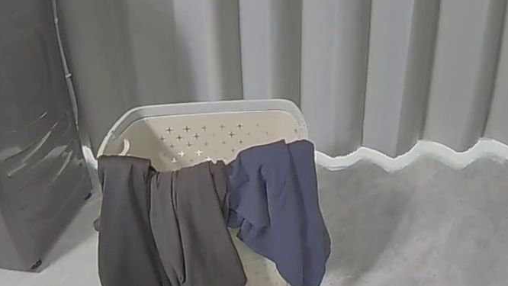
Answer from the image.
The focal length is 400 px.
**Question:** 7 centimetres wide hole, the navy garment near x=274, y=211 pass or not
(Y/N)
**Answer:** N.

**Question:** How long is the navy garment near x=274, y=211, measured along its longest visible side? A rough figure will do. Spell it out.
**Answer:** Twenty-three centimetres.

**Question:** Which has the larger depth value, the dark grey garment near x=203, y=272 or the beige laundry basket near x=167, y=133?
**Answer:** The beige laundry basket.

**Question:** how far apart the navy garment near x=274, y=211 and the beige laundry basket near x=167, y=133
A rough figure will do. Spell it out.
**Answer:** Thirty-seven centimetres.

